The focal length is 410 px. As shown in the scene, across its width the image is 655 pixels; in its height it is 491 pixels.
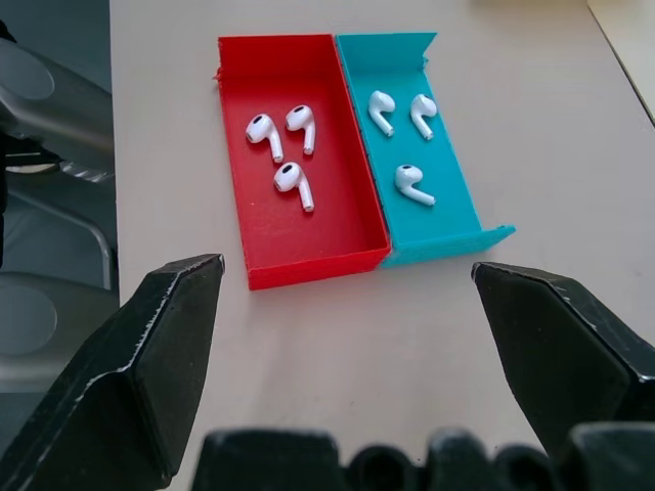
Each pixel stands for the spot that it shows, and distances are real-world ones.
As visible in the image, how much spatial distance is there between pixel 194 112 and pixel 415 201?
0.497 ft

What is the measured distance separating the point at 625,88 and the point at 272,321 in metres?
0.336

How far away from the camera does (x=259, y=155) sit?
0.251m

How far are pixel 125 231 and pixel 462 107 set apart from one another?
240 millimetres

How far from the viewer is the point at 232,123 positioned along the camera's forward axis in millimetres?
258

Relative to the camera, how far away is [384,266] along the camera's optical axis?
0.763 feet

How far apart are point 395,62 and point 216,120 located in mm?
134

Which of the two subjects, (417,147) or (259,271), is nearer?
(259,271)

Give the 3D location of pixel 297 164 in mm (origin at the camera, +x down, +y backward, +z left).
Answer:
(-48, -239, 15)

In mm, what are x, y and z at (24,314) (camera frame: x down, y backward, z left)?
(55, -315, 234)

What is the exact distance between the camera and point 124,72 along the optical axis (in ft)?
0.857

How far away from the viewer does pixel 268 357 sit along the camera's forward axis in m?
0.209

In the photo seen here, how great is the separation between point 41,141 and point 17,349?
0.726 ft

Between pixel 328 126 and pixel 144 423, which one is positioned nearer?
pixel 144 423

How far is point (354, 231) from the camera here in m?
0.241

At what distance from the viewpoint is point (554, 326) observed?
0.072 meters

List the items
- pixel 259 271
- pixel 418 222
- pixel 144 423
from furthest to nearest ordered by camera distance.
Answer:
1. pixel 418 222
2. pixel 259 271
3. pixel 144 423

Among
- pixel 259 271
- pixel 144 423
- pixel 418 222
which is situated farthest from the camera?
pixel 418 222

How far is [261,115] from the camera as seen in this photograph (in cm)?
24.7

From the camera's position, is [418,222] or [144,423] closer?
[144,423]

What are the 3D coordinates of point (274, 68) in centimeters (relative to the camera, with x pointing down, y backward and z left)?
(-11.7, -26.7, 3.1)

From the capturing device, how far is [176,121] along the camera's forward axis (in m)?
0.254

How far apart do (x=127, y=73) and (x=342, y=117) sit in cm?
14.3
